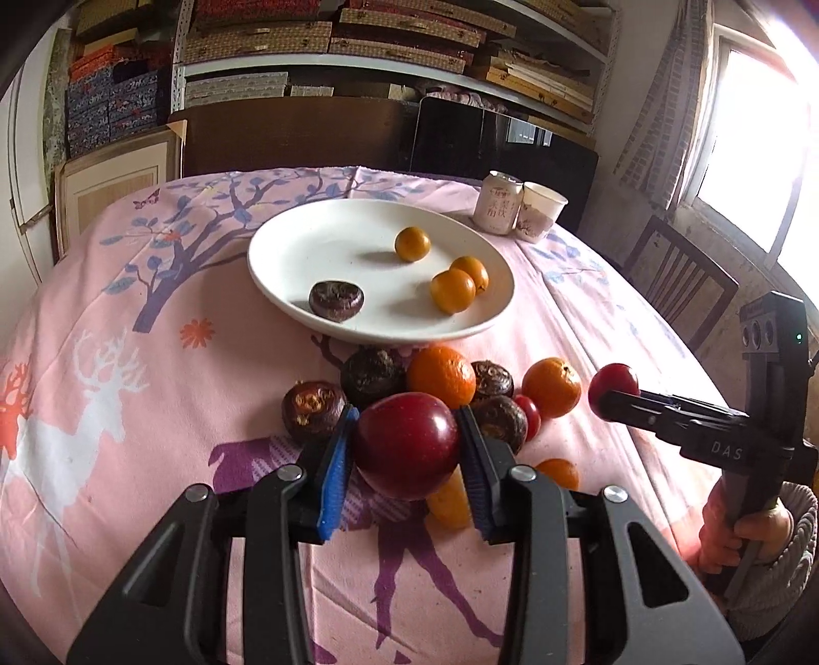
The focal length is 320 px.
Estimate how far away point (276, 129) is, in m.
0.88
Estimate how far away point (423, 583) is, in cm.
12.5
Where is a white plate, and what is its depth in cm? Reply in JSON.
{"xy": [339, 239], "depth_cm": 33.8}
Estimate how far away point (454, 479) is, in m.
0.14
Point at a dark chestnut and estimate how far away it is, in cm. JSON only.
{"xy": [337, 301], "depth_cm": 22.3}
